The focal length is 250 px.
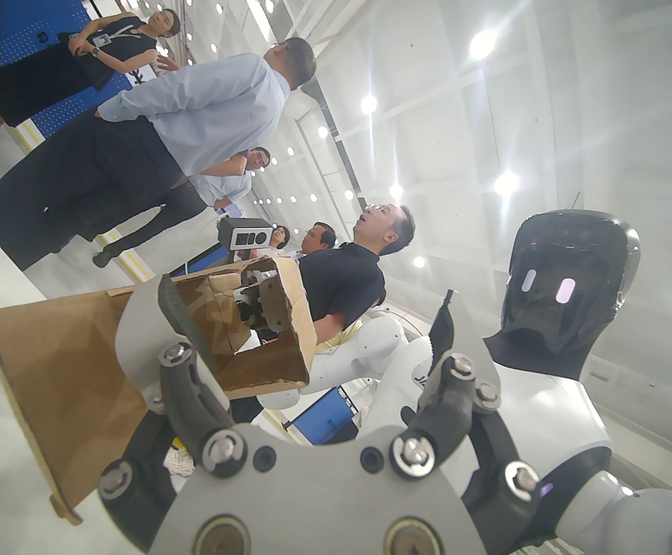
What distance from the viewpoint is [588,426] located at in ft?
0.88

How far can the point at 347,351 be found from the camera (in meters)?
0.59

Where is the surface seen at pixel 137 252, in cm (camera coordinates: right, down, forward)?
(-199.1, -32.7, 265.3)

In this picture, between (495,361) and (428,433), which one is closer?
(428,433)

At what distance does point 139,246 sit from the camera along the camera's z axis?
2638 mm

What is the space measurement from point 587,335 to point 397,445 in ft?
1.52

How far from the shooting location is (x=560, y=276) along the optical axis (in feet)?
1.13

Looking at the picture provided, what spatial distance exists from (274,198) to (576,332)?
666.0 centimetres

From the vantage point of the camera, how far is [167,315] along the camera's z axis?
0.288 ft

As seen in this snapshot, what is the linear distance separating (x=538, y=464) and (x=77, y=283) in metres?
2.40

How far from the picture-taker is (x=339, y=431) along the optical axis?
3.67 meters

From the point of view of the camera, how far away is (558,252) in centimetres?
34.8

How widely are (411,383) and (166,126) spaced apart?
116.7 cm

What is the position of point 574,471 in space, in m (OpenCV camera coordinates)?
(0.273, 0.204, 0.240)

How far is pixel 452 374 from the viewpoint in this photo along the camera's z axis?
76 mm

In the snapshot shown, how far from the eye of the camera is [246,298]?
0.889ft

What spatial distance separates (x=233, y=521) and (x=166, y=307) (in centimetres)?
6.9

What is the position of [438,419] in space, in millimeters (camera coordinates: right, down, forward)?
(32, 38, 68)

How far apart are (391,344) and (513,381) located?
0.24m

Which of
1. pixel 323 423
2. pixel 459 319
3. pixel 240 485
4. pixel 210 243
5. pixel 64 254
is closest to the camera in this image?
pixel 240 485

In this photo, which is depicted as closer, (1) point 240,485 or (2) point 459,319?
(1) point 240,485

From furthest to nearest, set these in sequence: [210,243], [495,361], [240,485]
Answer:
[210,243] > [495,361] > [240,485]
